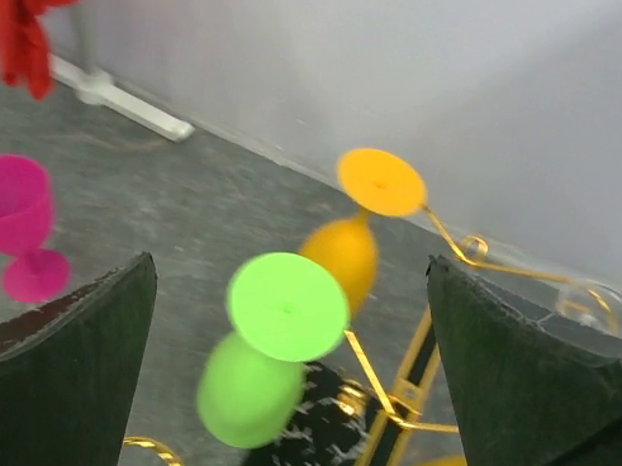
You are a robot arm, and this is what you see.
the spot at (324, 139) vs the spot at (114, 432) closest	spot at (114, 432)
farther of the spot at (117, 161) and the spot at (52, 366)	spot at (117, 161)
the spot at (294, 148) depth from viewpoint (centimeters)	77.4
